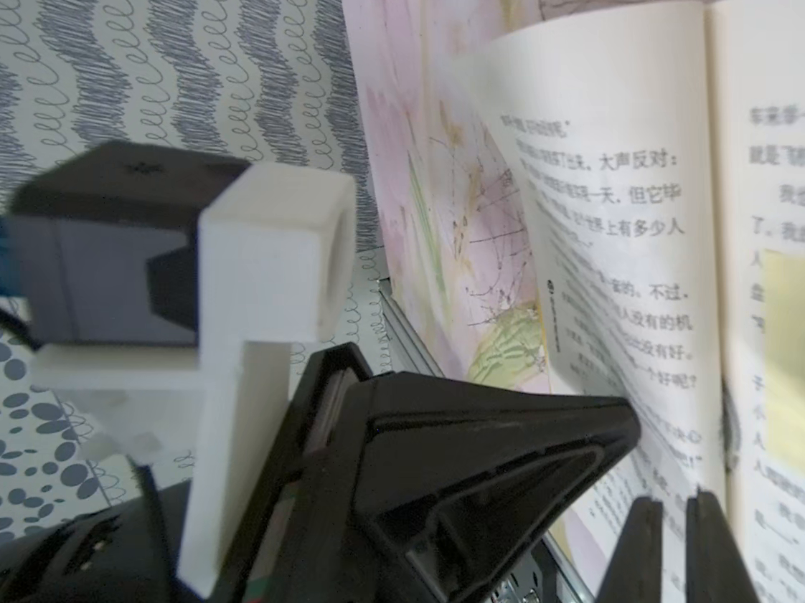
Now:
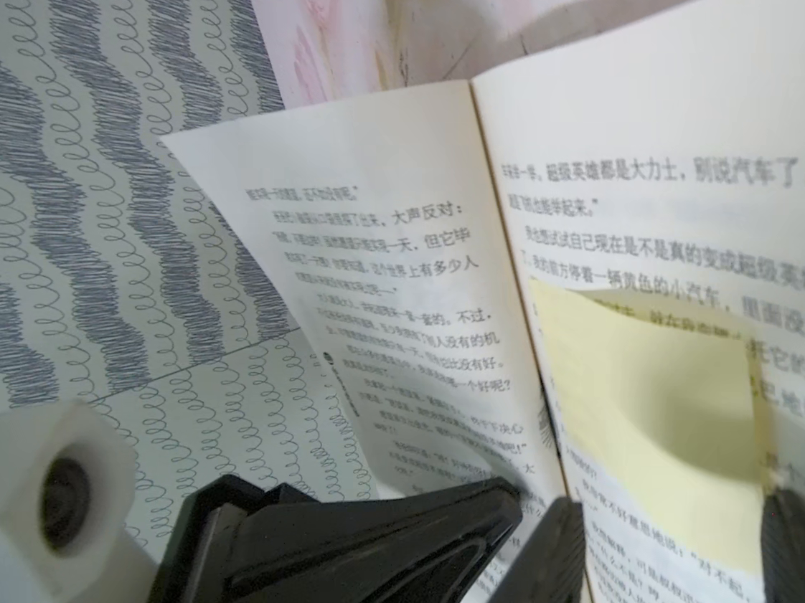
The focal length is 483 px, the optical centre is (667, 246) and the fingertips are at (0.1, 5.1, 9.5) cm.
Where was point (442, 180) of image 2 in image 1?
[662, 121]
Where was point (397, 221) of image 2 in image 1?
[604, 166]
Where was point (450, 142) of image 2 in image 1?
[678, 76]
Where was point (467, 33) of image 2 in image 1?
out of view
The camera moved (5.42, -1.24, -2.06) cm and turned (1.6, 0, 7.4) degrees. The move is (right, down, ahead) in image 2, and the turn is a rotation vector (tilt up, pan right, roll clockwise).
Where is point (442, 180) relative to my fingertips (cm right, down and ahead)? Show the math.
Match in image 1: (662, 121)
Lens distortion: small
Corrected for the turn = (662, 121) rotated by (-1.6, 0, -7.4) degrees = (647, 137)
Shift in x = 647 − 442 = 205 px
Pixels from centre = 647 − 667 = -20 px
Depth = (focal length × move right − pixels from centre × move ahead) ÷ shift = (483 × 5.42 − (-20) × (-2.06)) ÷ 205 = (2617.86 − 41.2) ÷ 205 = 2576.66 ÷ 205 = 12.6 cm
Right of the camera = (x − centre x) × depth ÷ focal length = (442 − 667) × 12.6 ÷ 483 = -5.9 cm
Down from the camera = (y − centre y) × depth ÷ focal length = (180 − 246) × 12.6 ÷ 483 = -1.7 cm
From the fingertips = (right, down, depth) − fingertips = (-5.9, -1.7, 12.6) − (0.1, 5.1, 9.5) = (-6.0, -6.8, 3.1) cm
Would closing now pinch that exact spot? no
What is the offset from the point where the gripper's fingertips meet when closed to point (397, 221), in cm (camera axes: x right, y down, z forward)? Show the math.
Match in image 1: (604, 166)
Lens distortion: small
Corrected for the turn = (604, 166) rotated by (-1.6, 0, -7.4) degrees = (595, 188)
Shift in x = 595 − 397 = 198 px
Pixels from centre = 595 − 667 = -72 px
Depth = (focal length × move right − pixels from centre × move ahead) ÷ shift = (483 × 5.42 − (-72) × (-2.06)) ÷ 198 = (2617.86 − 148.32) ÷ 198 = 2469.54 ÷ 198 = 12.5 cm
Right of the camera = (x − centre x) × depth ÷ focal length = (397 − 667) × 12.5 ÷ 483 = -7.0 cm
Down from the camera = (y − centre y) × depth ÷ focal length = (221 − 246) × 12.5 ÷ 483 = -0.6 cm
From the fingertips = (right, down, depth) − fingertips = (-7.0, -0.6, 12.5) − (0.1, 5.1, 9.5) = (-7.1, -5.7, 3.0) cm
Would closing now pinch that exact spot? no
